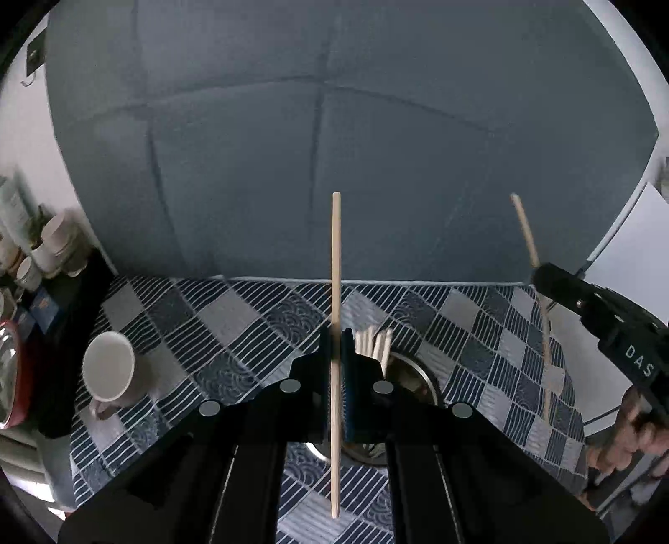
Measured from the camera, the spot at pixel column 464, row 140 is 10 inches away.
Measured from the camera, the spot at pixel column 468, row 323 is 17 inches away.
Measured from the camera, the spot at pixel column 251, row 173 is 11 inches away.
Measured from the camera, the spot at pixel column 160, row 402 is 10 inches away.
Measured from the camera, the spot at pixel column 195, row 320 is 14 inches away.
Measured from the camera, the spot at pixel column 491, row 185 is 12 inches away.
